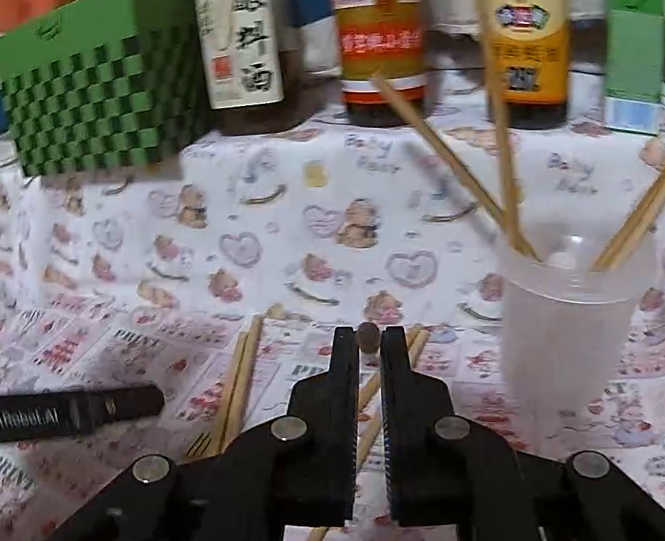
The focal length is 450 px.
Input: When you look at this photo, can you tell me which of the two, point (82, 96) or point (308, 319), is positioned farther away from the camera that took it?
Output: Point (308, 319)
Input: How far away from the viewer does point (269, 379) sit? A rough figure will do.
Output: 31 cm
Input: What depth would a depth sensor at the camera report for point (360, 313)? A rough figure will do.
Output: 35 cm
Input: Is the distance from the camera to point (546, 118) smaller than the distance from the camera to point (525, 520)?
Output: No
Input: What depth does the camera see point (93, 72) at? A rough figure will do.
Output: 26 cm
Input: Straight-line distance, point (308, 319) to point (546, 118)? A rough figure will do.
Output: 23 cm
Input: What is the direct line distance between point (360, 313) and point (93, 72)? A rough figure will do.
Output: 27 cm
